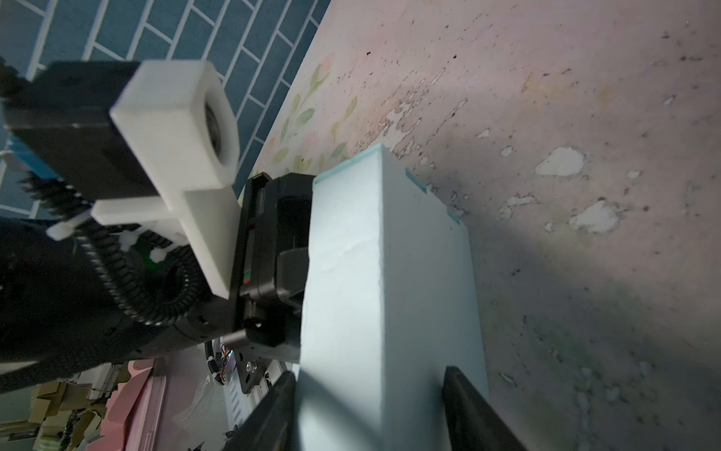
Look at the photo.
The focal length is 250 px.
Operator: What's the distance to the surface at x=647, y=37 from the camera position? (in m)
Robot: 0.134 m.
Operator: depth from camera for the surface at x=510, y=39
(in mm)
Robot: 189 mm.
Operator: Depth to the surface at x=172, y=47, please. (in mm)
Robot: 423 mm.
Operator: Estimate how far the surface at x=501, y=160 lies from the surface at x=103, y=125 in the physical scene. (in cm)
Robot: 19.0 cm.
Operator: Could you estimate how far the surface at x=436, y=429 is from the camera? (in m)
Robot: 0.083 m.
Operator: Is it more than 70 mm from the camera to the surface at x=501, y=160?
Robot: Yes.
